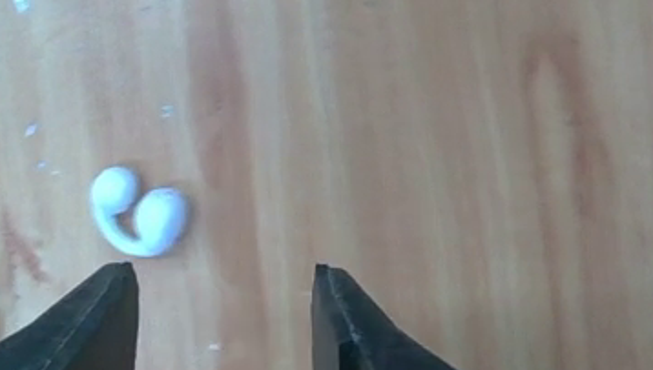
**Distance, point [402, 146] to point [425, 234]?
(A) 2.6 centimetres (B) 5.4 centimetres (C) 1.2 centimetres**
(A)

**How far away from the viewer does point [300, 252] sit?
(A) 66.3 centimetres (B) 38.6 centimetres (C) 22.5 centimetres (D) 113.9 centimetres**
(C)

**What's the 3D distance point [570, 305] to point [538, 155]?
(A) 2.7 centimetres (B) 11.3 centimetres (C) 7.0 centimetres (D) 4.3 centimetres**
(D)

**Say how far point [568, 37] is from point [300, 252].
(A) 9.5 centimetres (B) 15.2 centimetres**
(A)

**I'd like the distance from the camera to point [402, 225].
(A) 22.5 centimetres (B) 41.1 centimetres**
(A)

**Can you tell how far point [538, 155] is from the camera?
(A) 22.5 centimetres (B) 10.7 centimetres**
(A)

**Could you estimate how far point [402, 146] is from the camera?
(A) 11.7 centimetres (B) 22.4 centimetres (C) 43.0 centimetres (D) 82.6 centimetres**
(B)

